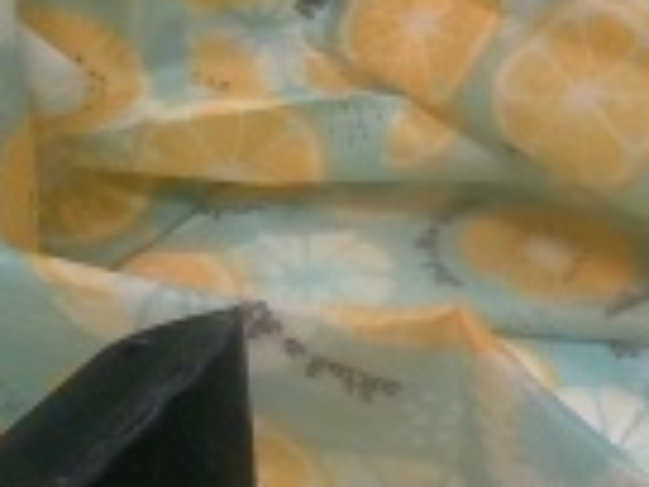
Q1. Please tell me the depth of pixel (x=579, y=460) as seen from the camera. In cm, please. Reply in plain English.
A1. From where the picture was taken, pixel (x=579, y=460) is about 12.9 cm away.

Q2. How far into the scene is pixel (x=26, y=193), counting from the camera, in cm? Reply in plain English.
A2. The depth of pixel (x=26, y=193) is 22.2 cm.

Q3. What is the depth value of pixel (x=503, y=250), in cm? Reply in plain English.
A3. From the viewpoint of this photo, pixel (x=503, y=250) is 27.4 cm away.

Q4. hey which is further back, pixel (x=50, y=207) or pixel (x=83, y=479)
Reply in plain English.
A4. Of pixel (x=50, y=207) and pixel (x=83, y=479), the one with the larger depth is pixel (x=50, y=207).

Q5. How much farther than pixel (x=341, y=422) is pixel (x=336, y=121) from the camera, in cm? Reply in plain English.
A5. The range offset of pixel (x=336, y=121) beyond pixel (x=341, y=422) is 11.9 cm.

